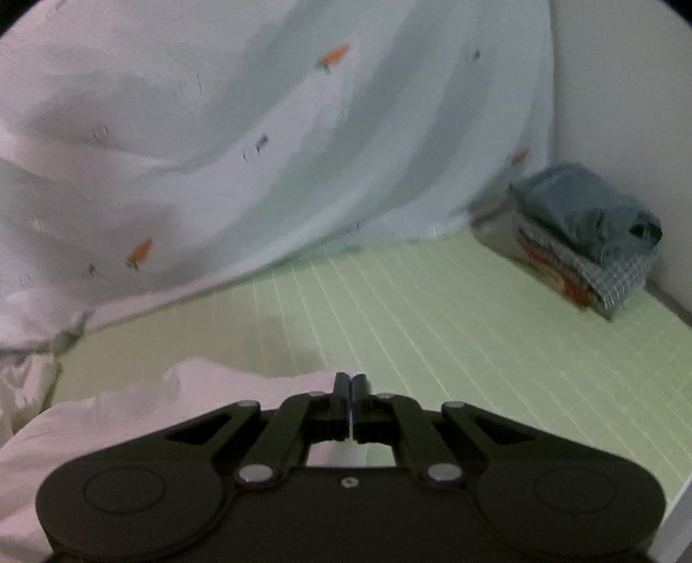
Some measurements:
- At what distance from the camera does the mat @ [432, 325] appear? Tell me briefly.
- The depth is 0.448 m.
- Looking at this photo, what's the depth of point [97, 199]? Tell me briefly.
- Roughly 0.438 m from the viewpoint.
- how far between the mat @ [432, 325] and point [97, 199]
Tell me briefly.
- Best guess: 0.630 m.
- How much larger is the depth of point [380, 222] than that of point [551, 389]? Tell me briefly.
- About 0.337 m.
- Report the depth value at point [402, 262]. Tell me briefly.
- About 0.605 m.
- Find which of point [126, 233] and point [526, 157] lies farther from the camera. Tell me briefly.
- I'd go with point [526, 157].
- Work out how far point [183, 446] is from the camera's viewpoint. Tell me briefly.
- Roughly 0.060 m.
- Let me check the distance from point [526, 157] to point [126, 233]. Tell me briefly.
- Estimated: 0.881 m.
